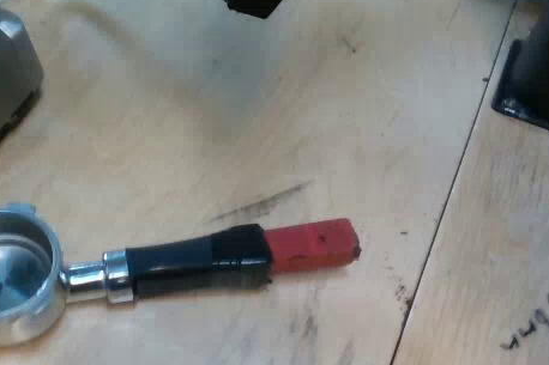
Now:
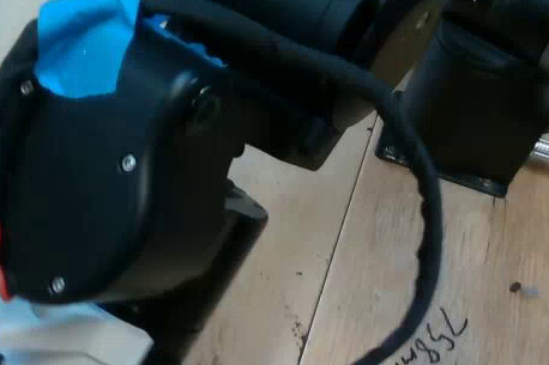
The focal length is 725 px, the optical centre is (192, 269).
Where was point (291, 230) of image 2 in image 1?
[396, 185]
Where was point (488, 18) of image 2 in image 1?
out of view
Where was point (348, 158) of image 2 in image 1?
[461, 110]
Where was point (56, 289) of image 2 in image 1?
moved
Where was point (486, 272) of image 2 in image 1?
out of view
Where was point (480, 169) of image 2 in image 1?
out of view
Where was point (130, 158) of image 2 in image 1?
moved
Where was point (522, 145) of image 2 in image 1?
out of view
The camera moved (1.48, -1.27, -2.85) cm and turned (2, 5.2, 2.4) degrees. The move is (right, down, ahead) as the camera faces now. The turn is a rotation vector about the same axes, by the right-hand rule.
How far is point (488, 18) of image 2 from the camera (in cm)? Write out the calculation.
In image 1: out of view, so can't triangulate
Depth by eye ~ 42.4 cm
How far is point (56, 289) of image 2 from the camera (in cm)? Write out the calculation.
In image 1: it moved, so can't triangulate
Depth by eye ~ 19.4 cm
